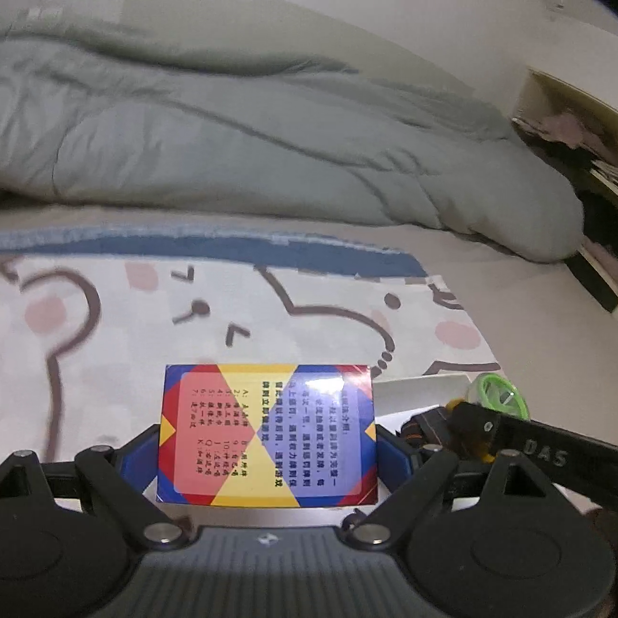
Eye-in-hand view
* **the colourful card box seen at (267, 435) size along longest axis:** 0.082 metres
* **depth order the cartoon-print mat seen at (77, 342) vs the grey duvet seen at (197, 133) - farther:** The grey duvet
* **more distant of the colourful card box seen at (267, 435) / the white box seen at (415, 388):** The white box
